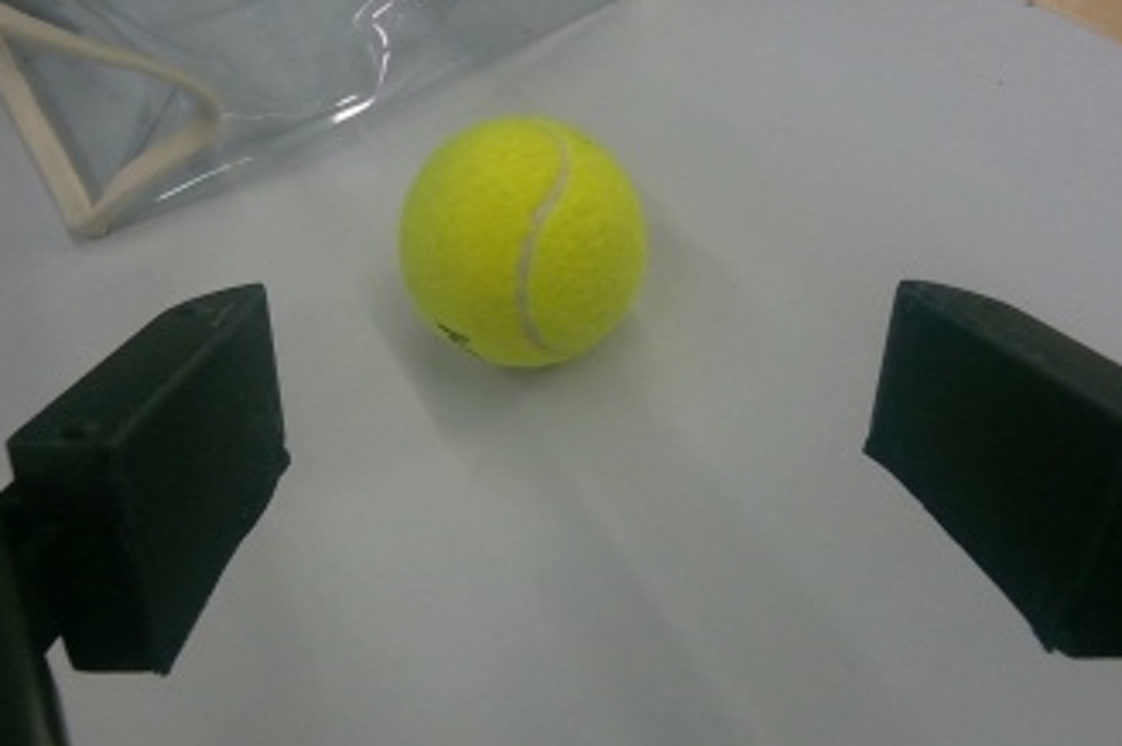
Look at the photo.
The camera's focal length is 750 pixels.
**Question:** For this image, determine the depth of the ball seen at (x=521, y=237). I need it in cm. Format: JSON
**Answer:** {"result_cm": 18}

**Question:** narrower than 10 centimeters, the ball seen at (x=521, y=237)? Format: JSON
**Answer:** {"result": true}

